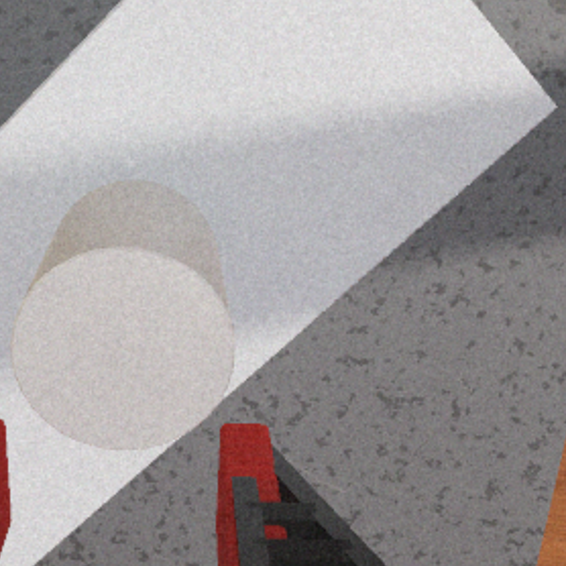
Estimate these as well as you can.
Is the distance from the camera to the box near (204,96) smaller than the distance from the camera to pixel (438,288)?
Yes.
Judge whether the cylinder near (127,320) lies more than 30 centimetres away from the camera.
No.
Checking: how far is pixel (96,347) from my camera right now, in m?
0.143 metres.
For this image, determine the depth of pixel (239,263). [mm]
199 millimetres.
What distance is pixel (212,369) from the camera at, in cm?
14.8 centimetres.
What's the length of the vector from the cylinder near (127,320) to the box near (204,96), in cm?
6.7 centimetres.
